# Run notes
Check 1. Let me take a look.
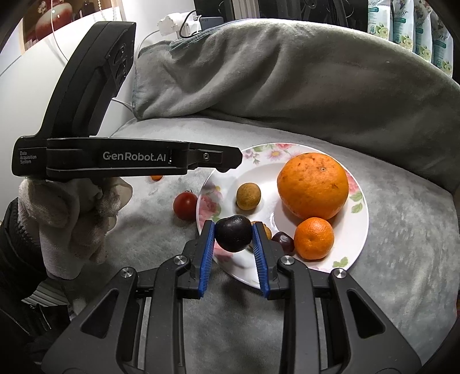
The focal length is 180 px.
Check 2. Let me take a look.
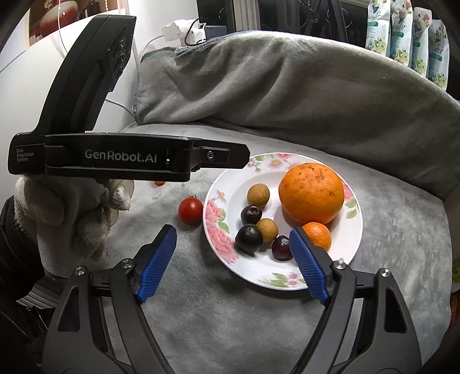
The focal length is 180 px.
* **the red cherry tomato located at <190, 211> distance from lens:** 19.7cm
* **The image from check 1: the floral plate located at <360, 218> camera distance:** 14.0cm
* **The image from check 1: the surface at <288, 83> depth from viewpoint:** 22.8cm
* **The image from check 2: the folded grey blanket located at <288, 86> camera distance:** 23.8cm
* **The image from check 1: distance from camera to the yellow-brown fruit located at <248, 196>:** 18.3cm
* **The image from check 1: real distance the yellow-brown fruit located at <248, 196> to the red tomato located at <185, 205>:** 6.9cm
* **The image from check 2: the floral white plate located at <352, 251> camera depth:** 13.2cm
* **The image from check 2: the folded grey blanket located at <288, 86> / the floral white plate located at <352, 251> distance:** 24.2cm
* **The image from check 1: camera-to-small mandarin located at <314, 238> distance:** 12.6cm
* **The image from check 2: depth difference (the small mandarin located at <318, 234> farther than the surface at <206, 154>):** 3.6cm
